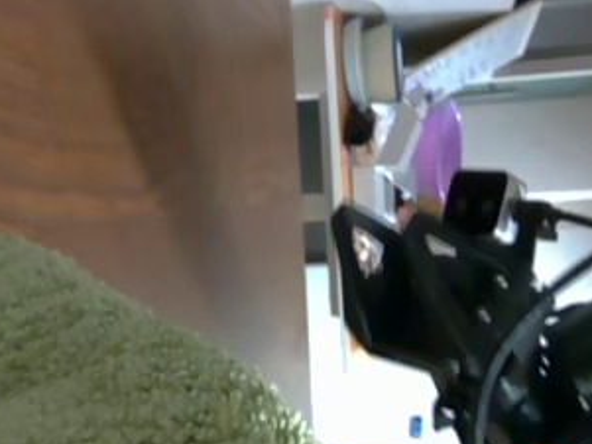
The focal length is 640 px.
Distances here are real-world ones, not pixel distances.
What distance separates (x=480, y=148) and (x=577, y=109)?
48.7 cm

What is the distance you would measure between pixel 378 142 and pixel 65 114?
3.624 ft

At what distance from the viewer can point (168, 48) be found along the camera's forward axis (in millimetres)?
530

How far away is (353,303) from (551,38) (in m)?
1.957

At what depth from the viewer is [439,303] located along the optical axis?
1.005 feet

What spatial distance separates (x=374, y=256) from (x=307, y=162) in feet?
2.973

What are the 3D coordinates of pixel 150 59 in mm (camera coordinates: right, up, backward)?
(-111, 124, -497)

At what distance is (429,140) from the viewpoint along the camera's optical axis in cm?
174.9

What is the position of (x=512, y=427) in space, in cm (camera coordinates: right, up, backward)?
(13.2, -12.6, -38.3)

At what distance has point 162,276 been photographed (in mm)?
498

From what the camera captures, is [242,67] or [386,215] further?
[386,215]

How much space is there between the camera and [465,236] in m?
0.324

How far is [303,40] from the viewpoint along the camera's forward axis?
1.269 metres

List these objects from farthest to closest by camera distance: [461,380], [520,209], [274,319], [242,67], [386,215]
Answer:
[386,215], [274,319], [242,67], [520,209], [461,380]

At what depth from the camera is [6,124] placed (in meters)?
0.330

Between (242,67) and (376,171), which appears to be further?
(376,171)

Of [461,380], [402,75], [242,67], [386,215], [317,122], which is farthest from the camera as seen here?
[386,215]

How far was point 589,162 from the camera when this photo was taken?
3179mm

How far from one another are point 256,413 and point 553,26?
2151mm

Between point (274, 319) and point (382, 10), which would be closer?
point (274, 319)

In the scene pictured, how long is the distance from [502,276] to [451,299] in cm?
3.4

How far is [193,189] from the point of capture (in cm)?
56.8

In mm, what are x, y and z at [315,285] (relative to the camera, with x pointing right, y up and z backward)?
(38, -125, -1241)
